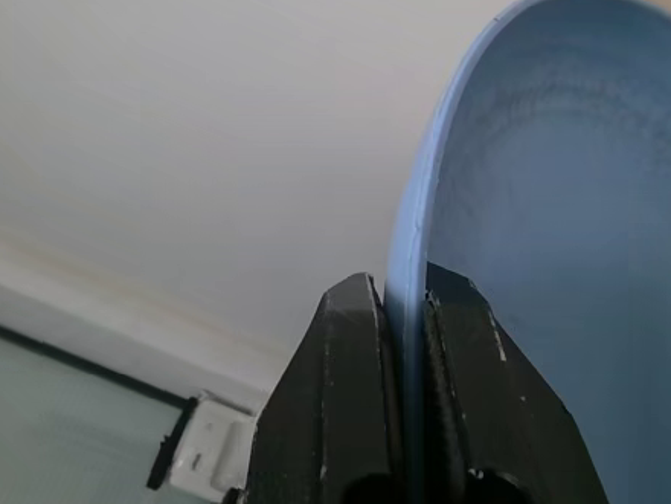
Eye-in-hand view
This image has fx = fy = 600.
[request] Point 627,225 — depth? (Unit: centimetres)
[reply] 17.0 cm or so.
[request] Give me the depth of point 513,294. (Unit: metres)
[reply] 0.135 m from the camera.
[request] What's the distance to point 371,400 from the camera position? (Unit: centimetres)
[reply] I'd estimate 6.4 cm.
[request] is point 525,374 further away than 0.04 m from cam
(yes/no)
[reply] Yes
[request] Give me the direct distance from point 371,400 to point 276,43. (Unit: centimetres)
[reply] They're about 80.6 cm apart.
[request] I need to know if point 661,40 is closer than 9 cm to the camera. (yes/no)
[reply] No
